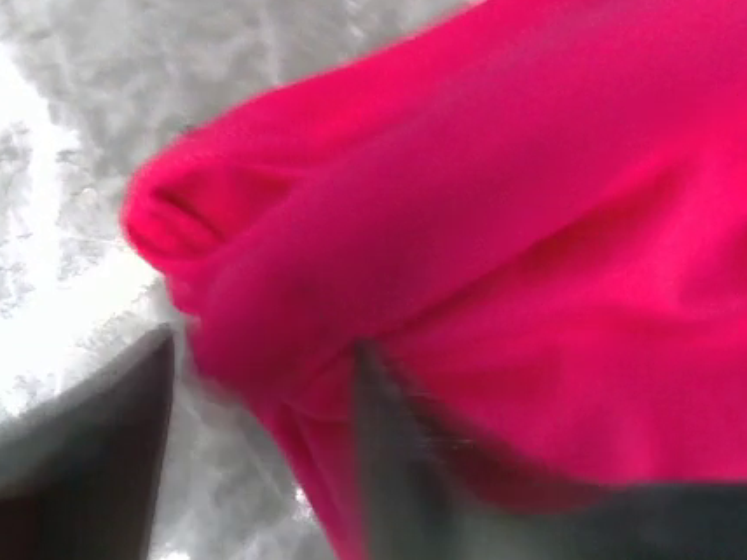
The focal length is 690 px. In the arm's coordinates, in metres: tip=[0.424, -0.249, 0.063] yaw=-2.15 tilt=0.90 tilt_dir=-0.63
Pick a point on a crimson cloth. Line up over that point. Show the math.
Crimson cloth: at (573, 201)
Going straight down, the gripper lands at: (260, 340)
Error right in the picture ~ 0.075 m
Error up in the picture ~ 0.035 m
Picture right, in the arm's axes = (cos(yaw), sin(yaw)) = (cos(-2.15), sin(-2.15)) = (-0.547, -0.837)
Picture up, in the arm's axes = (-sin(yaw), cos(yaw)) = (0.837, -0.547)
Move = error right * picture right + error up * picture up = 0.075 * (-0.547, -0.837) + 0.035 * (0.837, -0.547) = (-0.012, -0.082) m
Goal = tip + move = (0.424, -0.249) + (-0.012, -0.082) = (0.412, -0.331) m
Distance to move = sqrt((-0.012)**2 + (-0.082)**2) = 0.083 m
Lined up before the move (within 0.02 m)? 0.083 >= 0.02, so no
